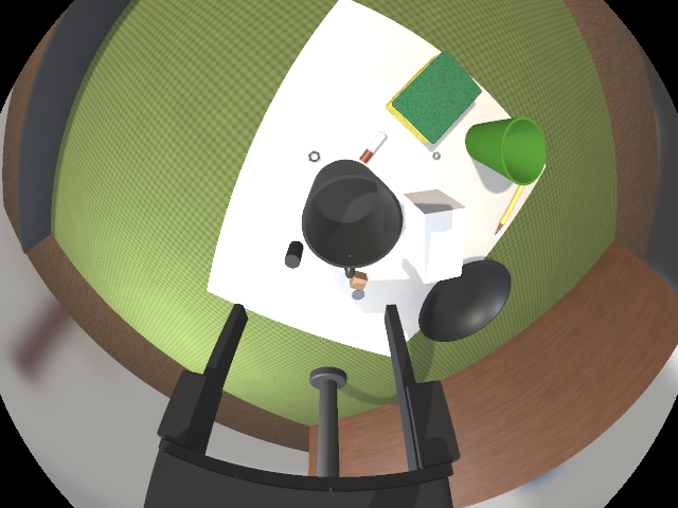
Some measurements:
Q1. What depth does the camera see the cube at (x=358, y=280) at?
A: 33.0 cm B: 16.2 cm C: 7.9 cm
A1. A

Q2. How far away from the viewer does the mug at (x=351, y=216) sit?
A: 29.7 cm B: 49.2 cm C: 18.0 cm
A2. A

Q3. What's nearer the camera in this picture, the battery at (x=373, y=147) or the sponge at (x=434, y=97)?
A: the battery B: the sponge
A3. B

Q4. In this picture, how far from the camera is the cylinder at (x=293, y=254)?
A: 28.3 cm B: 52.4 cm
A4. A

Q5. From the camera, how far is the block at (x=434, y=234)?
A: 42.1 cm B: 23.1 cm C: 12.6 cm D: 6.9 cm
A5. B

Q6. From where this photo was taken, how far away is the cup at (x=517, y=148)?
A: 20.6 cm B: 29.7 cm
A6. A

Q7. Which object has the greater depth, the surface at (x=286, y=387) or the surface at (x=280, y=74)?
A: the surface at (x=280, y=74) B: the surface at (x=286, y=387)
A7. B

Q8. How far apart are the sponge at (x=434, y=97) and the cube at (x=358, y=280) in real space, point to point?
A: 38.6 cm B: 57.0 cm C: 84.1 cm D: 26.2 cm
A8. D

